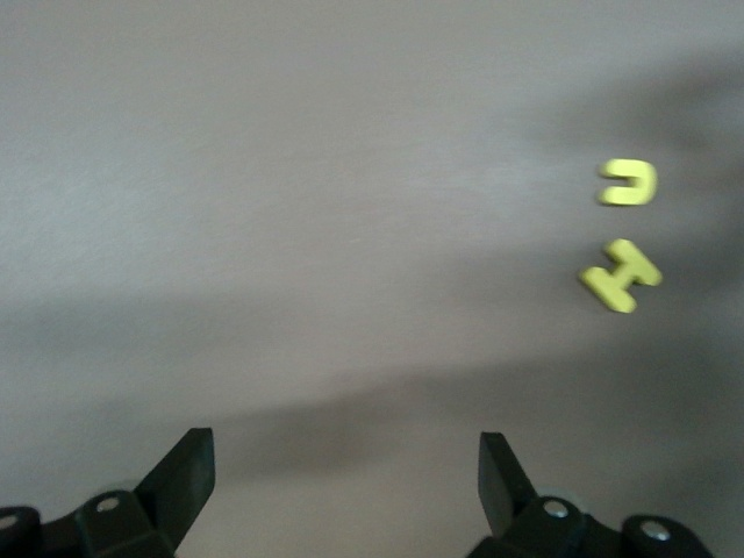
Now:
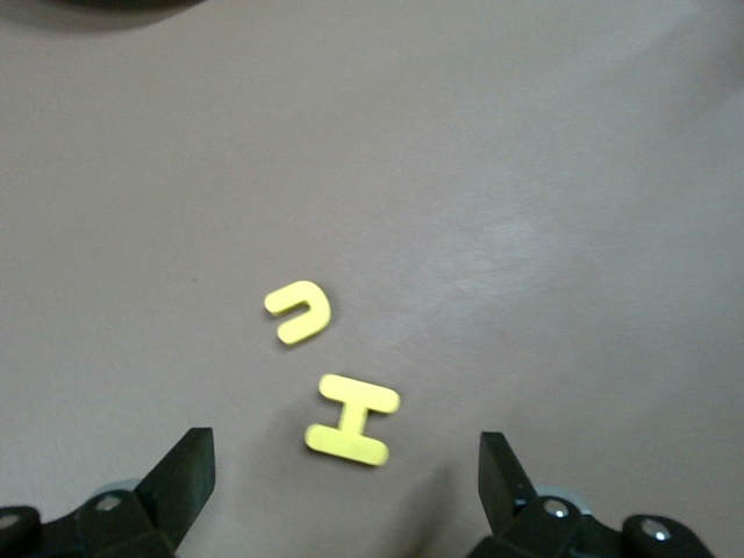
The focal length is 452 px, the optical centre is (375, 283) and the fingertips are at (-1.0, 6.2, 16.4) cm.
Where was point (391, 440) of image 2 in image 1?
[642, 301]
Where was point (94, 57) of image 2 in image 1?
out of view
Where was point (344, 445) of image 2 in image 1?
[611, 289]
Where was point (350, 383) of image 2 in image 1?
[634, 252]
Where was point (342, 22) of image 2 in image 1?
out of view
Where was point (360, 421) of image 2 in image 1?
[626, 282]
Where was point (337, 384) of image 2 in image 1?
[624, 249]
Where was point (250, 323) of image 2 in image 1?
[581, 173]
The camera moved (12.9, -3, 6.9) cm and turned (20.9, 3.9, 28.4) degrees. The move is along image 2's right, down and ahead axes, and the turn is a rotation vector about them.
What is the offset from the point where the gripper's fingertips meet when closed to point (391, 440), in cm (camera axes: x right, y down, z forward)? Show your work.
In image 1: (642, 301)
Lens distortion: small
Without the rotation = (642, 301) rotated by (-20.9, -3.9, -28.4) degrees = (626, 338)
Disparity in x = 626 - 391 = 235 px
Pixels from centre = 626 - 375 = 251 px
Depth = (focal length * move right - pixels from centre * move ahead) / disparity = (452 * 12.9 - 251 * 6.9) / 235 = (5830.8 - 1731.9) / 235 = 4098.9 / 235 = 17.4 cm
Right of the camera = (x - centre x) * depth / focal length = (391 - 375) * 17.4 / 452 = 0.6 cm
Down from the camera = (y - centre y) * depth / focal length = (440 - 283) * 17.4 / 452 = 6.0 cm
Offset = (right, down, depth) - fingertips = (0.6, 6.0, 17.4) - (-1.0, 6.2, 16.4) = (1.6, -0.2, 1.0) cm
Is that point where the fingertips would close? maybe
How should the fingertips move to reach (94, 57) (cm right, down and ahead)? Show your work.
In image 1: out of view, so can't triangulate
Estimated depth: about 23.4 cm
Right of the camera: about -14.7 cm
Down from the camera: about -11.9 cm
Offset = (right, down, depth) - fingertips = (-14.7, -11.9, 23.4) - (-1.0, 6.2, 16.4) = (-13.7, -18.1, 7.0) cm
Is that point where the fingertips would close? no
